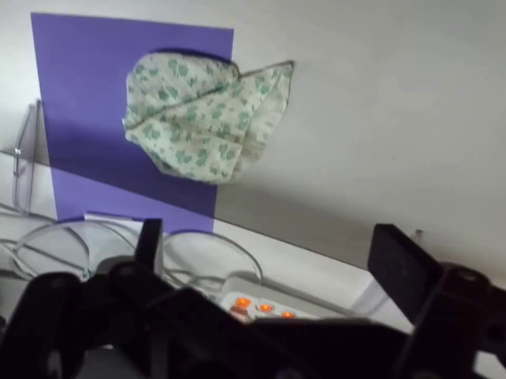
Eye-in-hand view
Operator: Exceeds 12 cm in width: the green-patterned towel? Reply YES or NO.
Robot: YES.
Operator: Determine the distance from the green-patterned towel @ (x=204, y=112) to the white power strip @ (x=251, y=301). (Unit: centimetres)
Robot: 33.1
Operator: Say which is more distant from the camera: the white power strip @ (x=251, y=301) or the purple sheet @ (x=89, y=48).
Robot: white power strip
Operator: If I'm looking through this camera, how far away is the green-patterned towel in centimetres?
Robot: 50.7
